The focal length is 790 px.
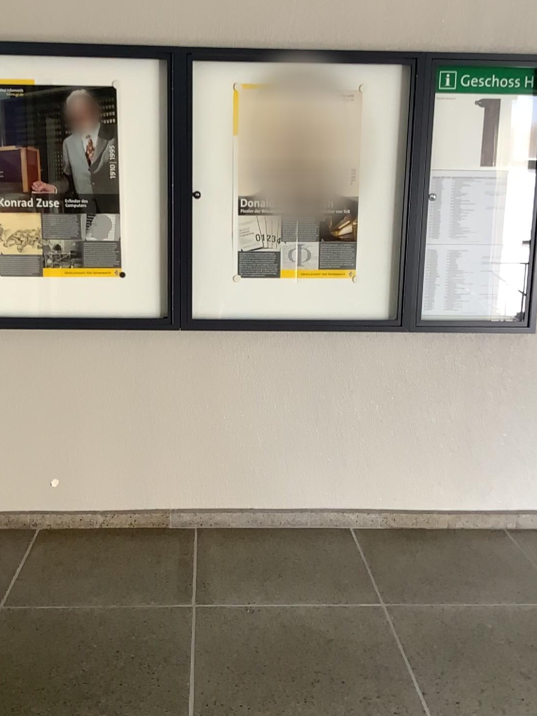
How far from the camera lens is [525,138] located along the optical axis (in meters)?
3.24

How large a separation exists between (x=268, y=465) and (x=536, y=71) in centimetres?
196

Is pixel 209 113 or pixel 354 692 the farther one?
pixel 209 113

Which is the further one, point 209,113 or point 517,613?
point 209,113

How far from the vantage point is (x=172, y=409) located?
133 inches

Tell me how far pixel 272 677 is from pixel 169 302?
5.02 feet

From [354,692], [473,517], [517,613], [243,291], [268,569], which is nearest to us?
[354,692]

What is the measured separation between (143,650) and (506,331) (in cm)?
197

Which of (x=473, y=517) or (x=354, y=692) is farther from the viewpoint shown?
(x=473, y=517)

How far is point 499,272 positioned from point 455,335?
1.06 ft

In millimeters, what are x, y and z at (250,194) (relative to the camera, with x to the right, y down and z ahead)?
(-73, -668, 3217)

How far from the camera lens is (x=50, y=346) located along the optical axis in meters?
3.29

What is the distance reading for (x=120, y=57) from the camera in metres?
3.07

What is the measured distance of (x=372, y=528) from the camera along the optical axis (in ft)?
11.5

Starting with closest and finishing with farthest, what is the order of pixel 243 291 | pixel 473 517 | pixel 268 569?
1. pixel 268 569
2. pixel 243 291
3. pixel 473 517

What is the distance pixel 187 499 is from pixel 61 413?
0.66 m

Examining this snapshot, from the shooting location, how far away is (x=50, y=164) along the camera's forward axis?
3.13 m

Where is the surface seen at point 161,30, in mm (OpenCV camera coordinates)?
(-420, -1284, 3061)

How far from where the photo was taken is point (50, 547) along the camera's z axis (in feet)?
10.6

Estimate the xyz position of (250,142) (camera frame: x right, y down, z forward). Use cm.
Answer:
(-7, -87, 317)

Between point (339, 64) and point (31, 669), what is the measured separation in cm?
245

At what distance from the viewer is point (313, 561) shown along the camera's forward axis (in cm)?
318

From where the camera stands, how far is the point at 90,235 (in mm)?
3203
